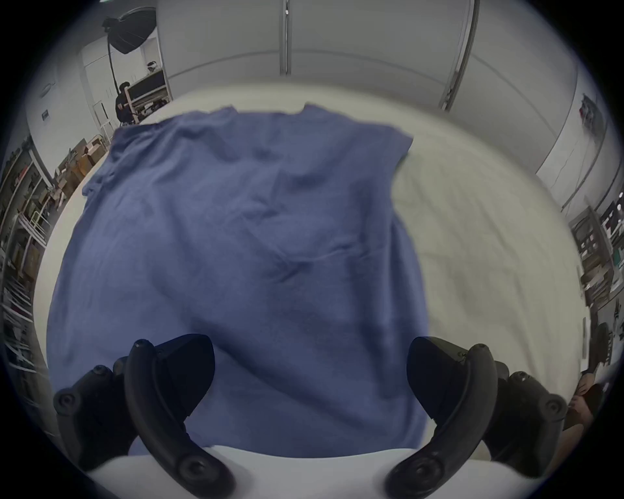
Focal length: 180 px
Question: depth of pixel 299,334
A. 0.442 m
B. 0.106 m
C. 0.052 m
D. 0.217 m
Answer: B.

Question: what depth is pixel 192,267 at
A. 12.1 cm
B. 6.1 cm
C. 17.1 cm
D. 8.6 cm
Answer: A.

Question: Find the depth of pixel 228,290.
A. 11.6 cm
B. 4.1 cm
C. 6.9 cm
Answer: A.

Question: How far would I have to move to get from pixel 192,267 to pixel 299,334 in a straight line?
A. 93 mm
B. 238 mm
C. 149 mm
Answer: A.

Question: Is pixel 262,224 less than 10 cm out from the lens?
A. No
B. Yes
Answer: A.

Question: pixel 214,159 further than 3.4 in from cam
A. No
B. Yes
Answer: B.

